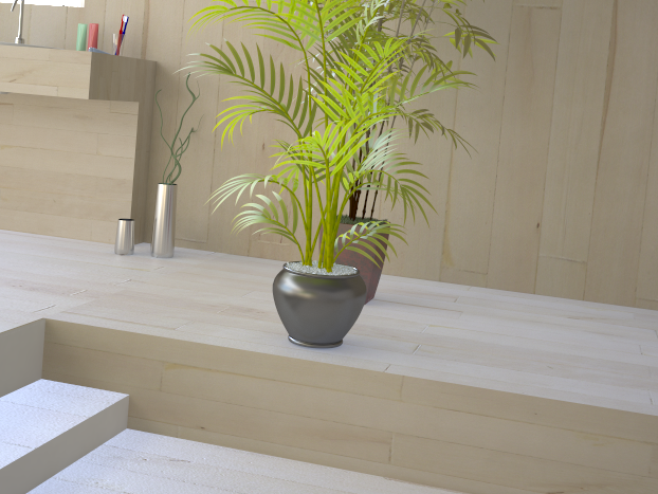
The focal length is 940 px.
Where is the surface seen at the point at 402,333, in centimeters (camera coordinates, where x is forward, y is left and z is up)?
(280, -22, -25)

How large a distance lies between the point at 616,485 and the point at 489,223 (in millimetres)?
1501

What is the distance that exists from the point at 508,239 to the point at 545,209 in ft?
0.60

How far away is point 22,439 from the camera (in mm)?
2217

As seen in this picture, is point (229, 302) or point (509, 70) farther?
point (509, 70)

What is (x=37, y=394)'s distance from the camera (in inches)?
99.8

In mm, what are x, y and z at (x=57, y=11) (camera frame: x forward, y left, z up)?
(4011, 1181, 1025)

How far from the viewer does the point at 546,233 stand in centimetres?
356

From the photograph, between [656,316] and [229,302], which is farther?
[656,316]

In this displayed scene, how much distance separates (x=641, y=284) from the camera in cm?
349

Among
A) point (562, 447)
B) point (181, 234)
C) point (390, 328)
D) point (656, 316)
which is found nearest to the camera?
point (562, 447)

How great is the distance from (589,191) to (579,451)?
57.3 inches

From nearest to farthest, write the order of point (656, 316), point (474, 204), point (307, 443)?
point (307, 443) → point (656, 316) → point (474, 204)

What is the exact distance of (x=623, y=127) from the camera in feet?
11.3

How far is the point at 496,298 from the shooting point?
345cm

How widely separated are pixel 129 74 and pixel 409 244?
1306 mm

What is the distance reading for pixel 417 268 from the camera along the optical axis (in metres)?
3.71

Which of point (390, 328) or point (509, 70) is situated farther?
point (509, 70)

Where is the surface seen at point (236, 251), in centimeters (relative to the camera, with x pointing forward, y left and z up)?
(392, 38, -2)

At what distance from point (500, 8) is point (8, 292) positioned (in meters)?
2.03

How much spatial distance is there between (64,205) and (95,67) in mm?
752

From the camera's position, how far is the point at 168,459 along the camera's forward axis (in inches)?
95.1

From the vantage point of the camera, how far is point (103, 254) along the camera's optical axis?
3675 millimetres
